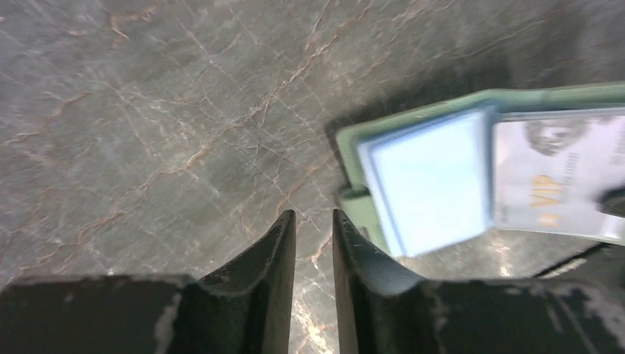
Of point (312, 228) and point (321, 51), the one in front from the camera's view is point (321, 51).
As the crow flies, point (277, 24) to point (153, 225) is 12.9 cm.
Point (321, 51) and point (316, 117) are 3.5 cm apart.
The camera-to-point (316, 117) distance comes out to 17.7 cm.
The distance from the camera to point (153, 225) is 18.1 cm.
